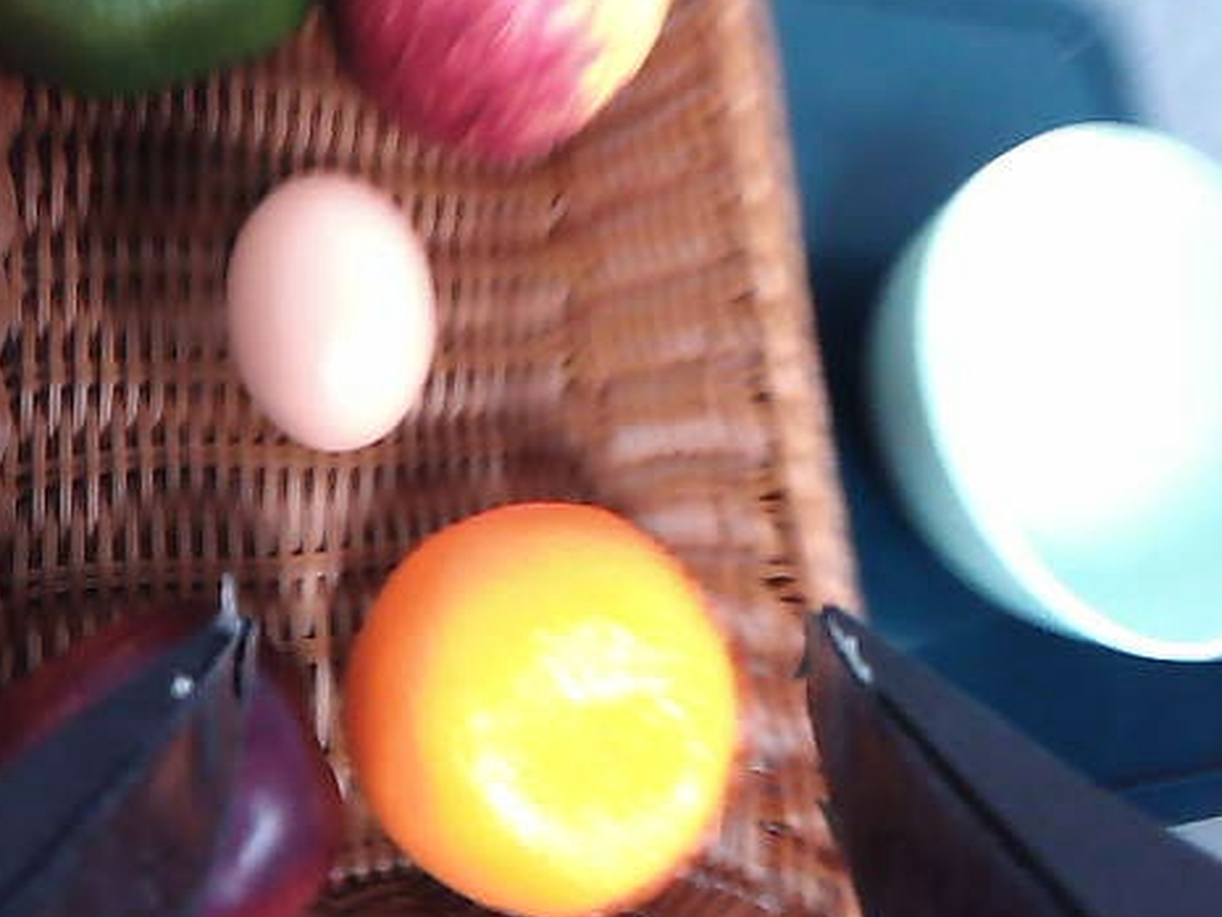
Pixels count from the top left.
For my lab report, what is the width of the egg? It measures about 42 mm.
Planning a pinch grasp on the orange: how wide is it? Around 77 mm, I'd say.
